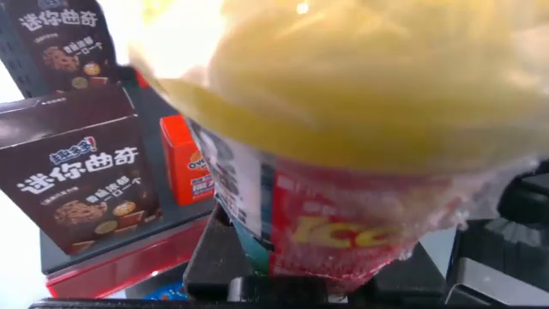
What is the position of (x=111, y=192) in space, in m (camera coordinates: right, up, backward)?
(-0.123, -0.025, -0.208)

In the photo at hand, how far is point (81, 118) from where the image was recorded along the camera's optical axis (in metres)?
0.163

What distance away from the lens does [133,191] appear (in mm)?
222

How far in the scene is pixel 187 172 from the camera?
0.857ft

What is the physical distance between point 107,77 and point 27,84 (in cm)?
8.8

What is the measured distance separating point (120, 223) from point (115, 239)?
22mm

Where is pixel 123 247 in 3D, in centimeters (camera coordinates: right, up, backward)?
(-13.8, -8.1, -25.4)

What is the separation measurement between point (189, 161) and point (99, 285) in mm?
142

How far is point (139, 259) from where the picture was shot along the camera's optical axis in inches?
10.58

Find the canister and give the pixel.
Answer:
(344, 172)

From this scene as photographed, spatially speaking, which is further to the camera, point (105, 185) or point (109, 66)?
point (109, 66)

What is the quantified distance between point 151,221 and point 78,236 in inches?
2.34

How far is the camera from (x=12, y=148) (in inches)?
5.71

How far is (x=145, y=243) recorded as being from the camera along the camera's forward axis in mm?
266

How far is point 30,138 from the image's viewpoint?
149 millimetres

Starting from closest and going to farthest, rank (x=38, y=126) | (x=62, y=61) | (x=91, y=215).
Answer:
(x=38, y=126)
(x=91, y=215)
(x=62, y=61)

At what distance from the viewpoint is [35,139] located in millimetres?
150

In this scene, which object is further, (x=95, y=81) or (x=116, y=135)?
(x=95, y=81)
